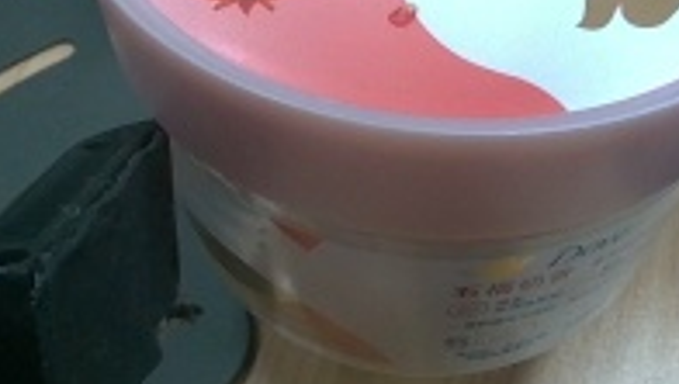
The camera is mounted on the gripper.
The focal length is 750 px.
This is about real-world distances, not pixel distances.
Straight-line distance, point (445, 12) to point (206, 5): 2 cm.
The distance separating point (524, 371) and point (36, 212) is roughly 11 cm.
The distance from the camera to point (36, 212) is 8 cm.
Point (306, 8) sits 7 cm from the camera.
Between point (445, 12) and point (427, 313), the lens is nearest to point (445, 12).
